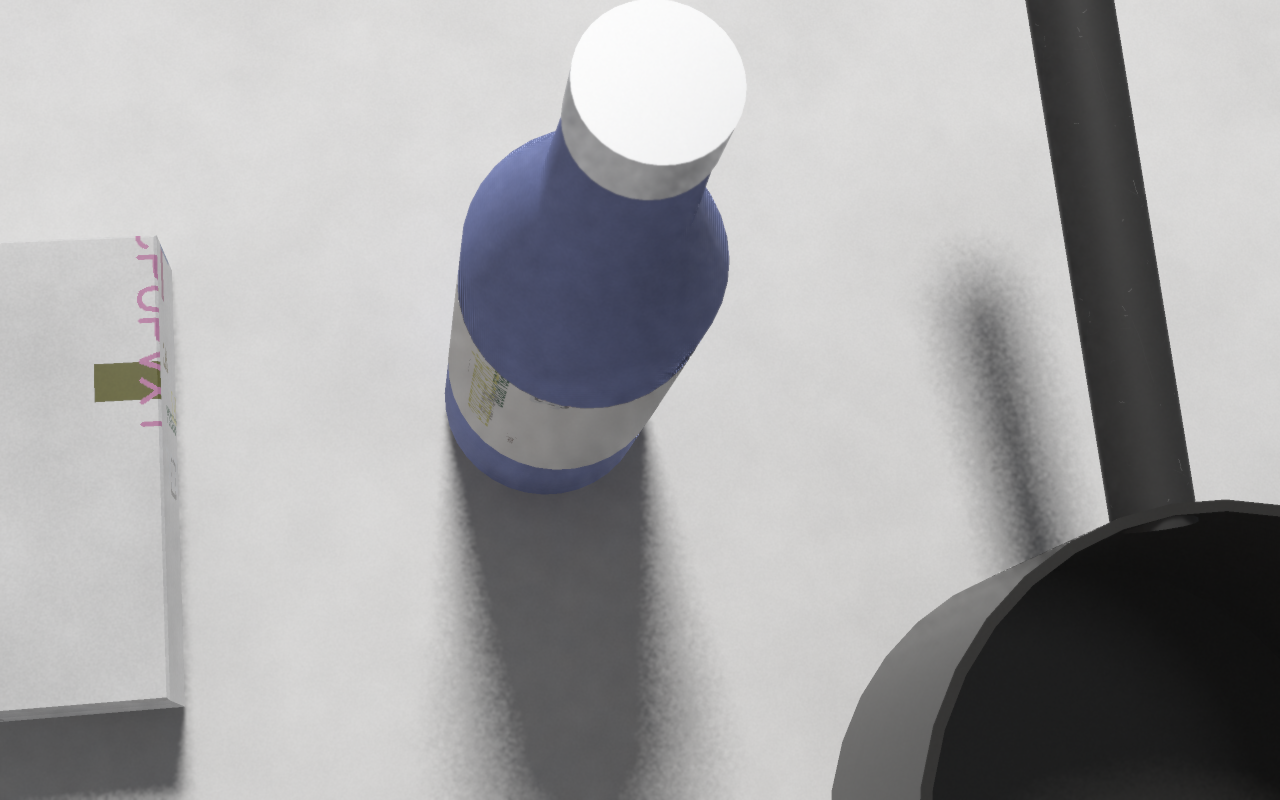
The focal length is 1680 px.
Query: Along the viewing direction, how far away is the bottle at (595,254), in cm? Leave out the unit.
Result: 32.5
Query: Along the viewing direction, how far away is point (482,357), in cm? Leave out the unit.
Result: 38.8
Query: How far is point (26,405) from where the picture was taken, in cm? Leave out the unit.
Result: 45.0
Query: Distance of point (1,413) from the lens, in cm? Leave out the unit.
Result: 44.9
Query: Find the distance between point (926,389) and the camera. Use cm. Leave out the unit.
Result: 52.2
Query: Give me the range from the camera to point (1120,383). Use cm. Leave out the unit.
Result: 42.5
